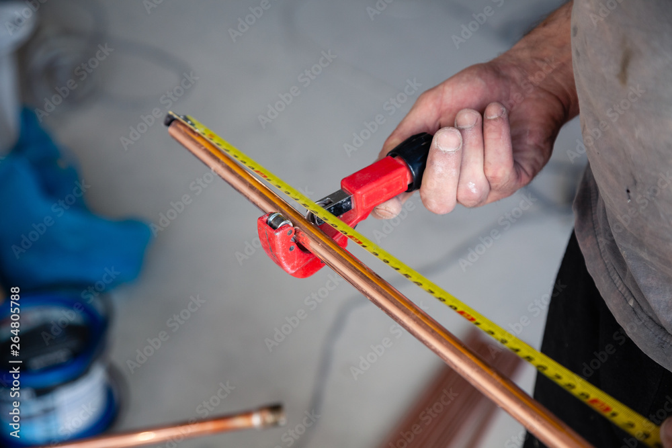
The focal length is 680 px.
the red pipe cutter handle at (359,205) ↔ the black tool grip at (414,156) distance: 5.0 centimetres
the point at (641,6)–the point at (619,354) distance: 18.4 centimetres
the point at (646,52) ↔ the point at (565,320) distance: 19.6 centimetres
the point at (565,320) observed depth: 41.3 centimetres
depth of the black tool grip: 41.2 centimetres
more distant of the point at (646,52) / the red pipe cutter handle: the red pipe cutter handle
